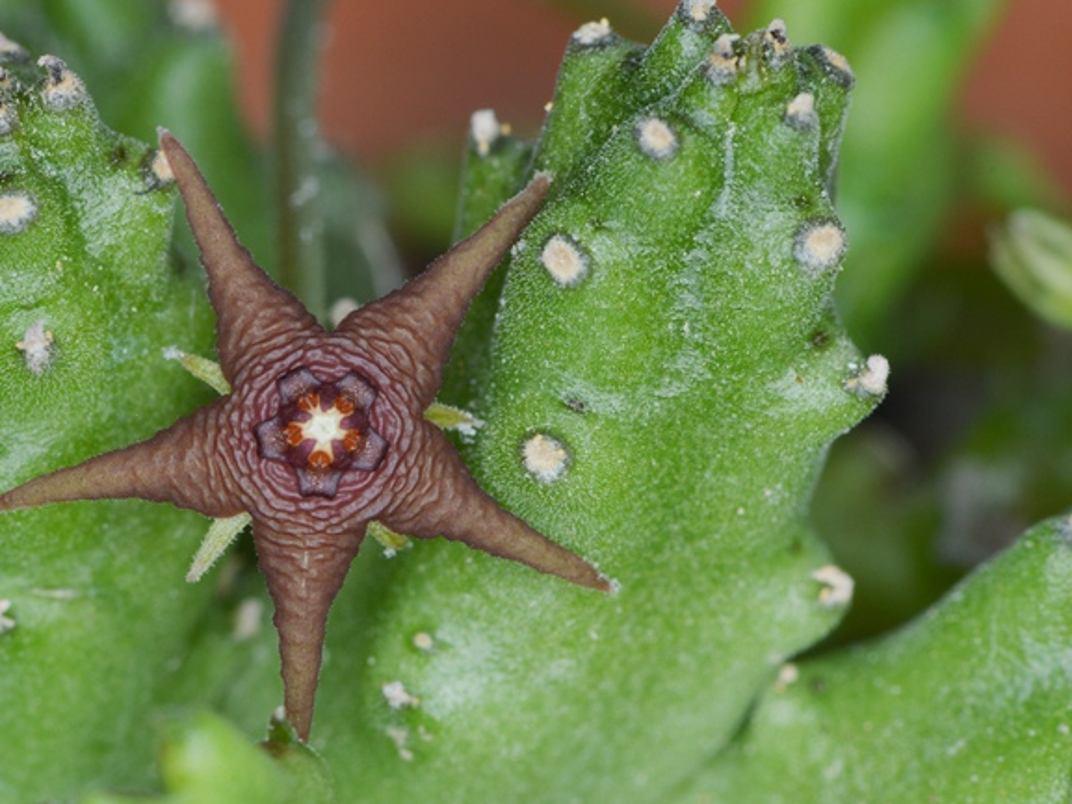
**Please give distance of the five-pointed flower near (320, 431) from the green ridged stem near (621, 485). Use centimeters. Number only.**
2.3

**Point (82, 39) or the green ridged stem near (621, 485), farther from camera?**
point (82, 39)

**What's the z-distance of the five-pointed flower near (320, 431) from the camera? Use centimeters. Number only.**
14.5

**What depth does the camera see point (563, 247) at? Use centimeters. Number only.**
15.3

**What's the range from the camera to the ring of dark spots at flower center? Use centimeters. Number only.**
14.5

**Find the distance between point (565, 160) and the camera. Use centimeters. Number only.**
16.1

